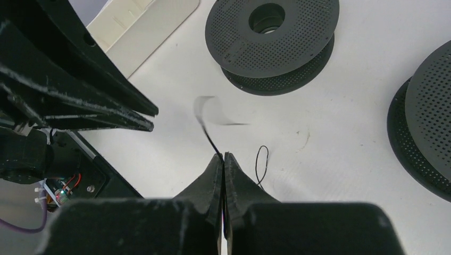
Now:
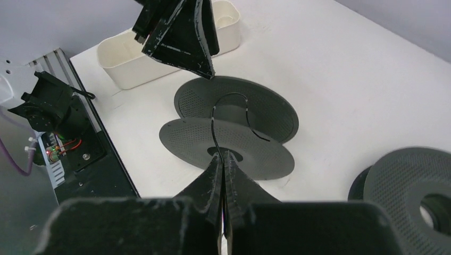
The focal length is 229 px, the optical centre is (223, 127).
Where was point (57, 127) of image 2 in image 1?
[44, 174]
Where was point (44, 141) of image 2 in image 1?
[50, 186]
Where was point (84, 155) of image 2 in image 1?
[88, 188]
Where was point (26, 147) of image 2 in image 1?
[36, 199]
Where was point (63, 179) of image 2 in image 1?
hidden
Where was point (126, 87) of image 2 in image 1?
hidden
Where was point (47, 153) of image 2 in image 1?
[56, 197]
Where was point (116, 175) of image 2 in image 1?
[126, 196]
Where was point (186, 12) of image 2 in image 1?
moved
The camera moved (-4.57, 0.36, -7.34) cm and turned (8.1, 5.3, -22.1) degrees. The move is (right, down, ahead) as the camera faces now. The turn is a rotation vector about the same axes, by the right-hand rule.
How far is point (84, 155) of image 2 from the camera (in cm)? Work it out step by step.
In image 1: (88, 188)
Lens distortion: small
Corrected for the turn = (88, 188) rotated by (-8.1, -5.3, 22.1) degrees = (32, 162)
Parallax in x = 32 - 84 = -52 px
Pixels from centre = 32 - 223 = -191 px
Depth = (focal length · move right - pixels from centre · move ahead) / parallax = (229 · (-4.57) - (-191) · (-7.34)) / (-52) = (-1046.53 - 1401.94) / (-52) = -2448.47 / (-52) = 47.1 cm
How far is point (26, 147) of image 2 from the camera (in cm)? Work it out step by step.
In image 1: (36, 199)
Lens distortion: small
Corrected for the turn = (36, 199) rotated by (-8.1, -5.3, 22.1) degrees = (-32, 152)
Parallax in x = -32 - 26 = -58 px
Pixels from centre = -32 - 223 = -255 px
Depth = (focal length · move right - pixels from centre · move ahead) / parallax = (229 · (-4.57) - (-255) · (-7.34)) / (-58) = (-1046.53 - 1871.7) / (-58) = -2918.23 / (-58) = 50.3 cm
